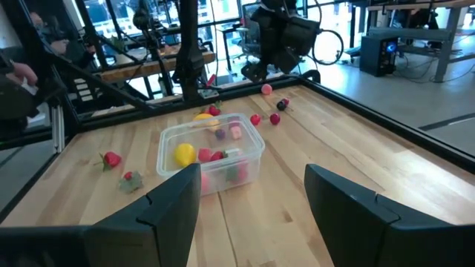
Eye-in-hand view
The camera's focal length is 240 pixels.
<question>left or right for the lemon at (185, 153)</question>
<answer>Left, that's it.</answer>
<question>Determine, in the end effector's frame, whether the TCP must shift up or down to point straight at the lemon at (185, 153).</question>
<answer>Move down.</answer>
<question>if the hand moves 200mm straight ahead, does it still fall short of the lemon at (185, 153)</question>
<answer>yes</answer>
